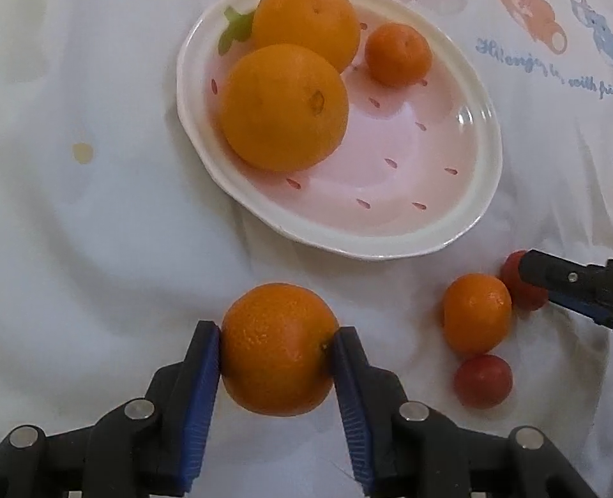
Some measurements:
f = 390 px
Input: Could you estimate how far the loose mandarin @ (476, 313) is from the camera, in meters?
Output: That's 0.185 meters.
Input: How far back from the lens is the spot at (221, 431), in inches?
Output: Its depth is about 6.1 inches.
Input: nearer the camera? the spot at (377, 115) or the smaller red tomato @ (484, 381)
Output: The smaller red tomato @ (484, 381) is closer to the camera.
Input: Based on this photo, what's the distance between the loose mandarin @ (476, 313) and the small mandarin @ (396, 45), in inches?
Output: About 6.4 inches.
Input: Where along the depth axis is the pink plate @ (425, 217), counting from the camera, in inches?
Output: About 8.2 inches from the camera.
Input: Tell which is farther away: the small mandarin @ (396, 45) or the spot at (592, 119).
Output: The spot at (592, 119), by depth.
